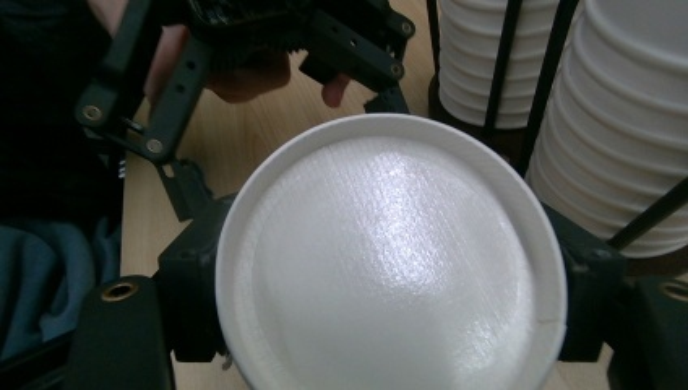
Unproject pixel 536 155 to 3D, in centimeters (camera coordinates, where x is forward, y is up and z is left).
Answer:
(18.9, 2.2, -10.5)

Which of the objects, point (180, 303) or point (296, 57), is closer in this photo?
point (180, 303)

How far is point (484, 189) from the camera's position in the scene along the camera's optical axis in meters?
0.078

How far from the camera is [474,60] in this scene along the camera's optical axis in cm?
20.6

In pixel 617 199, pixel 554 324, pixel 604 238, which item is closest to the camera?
pixel 554 324

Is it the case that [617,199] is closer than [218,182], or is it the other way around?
[617,199]

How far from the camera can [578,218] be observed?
17.3 centimetres

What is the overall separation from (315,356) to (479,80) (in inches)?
7.82

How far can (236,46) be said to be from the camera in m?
0.143

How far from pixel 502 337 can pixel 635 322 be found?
0.072 feet

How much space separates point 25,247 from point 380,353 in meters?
0.301

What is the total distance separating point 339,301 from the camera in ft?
0.234

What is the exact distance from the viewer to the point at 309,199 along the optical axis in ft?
0.256

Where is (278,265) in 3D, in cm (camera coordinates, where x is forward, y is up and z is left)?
(7.4, -1.5, 1.3)

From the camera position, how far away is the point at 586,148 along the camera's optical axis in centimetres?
14.7

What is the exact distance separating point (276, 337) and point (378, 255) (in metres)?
0.026

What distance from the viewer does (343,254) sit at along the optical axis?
7.4 cm

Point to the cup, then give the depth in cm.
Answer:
(390,262), 7.4 cm
